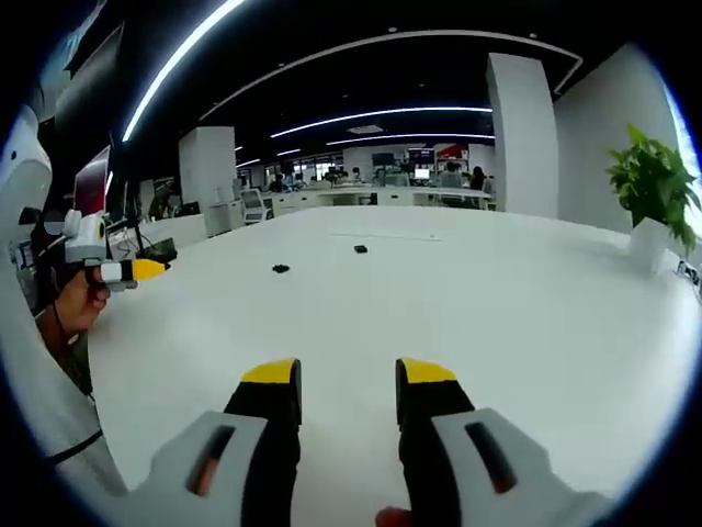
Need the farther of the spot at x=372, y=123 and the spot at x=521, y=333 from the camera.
The spot at x=372, y=123.
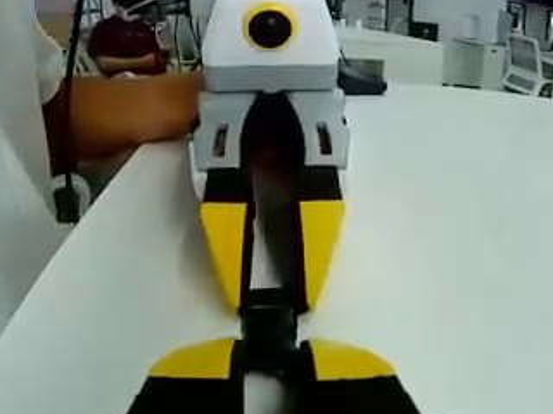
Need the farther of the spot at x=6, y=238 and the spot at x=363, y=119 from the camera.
The spot at x=363, y=119.
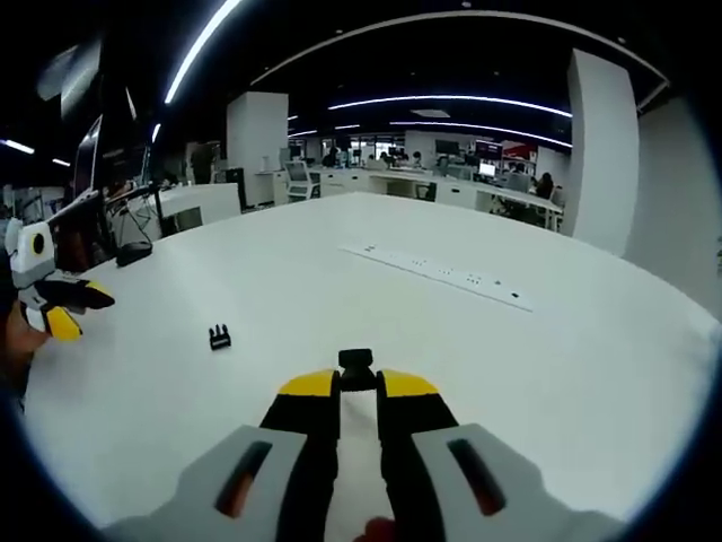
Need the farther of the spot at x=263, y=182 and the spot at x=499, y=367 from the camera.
The spot at x=263, y=182.
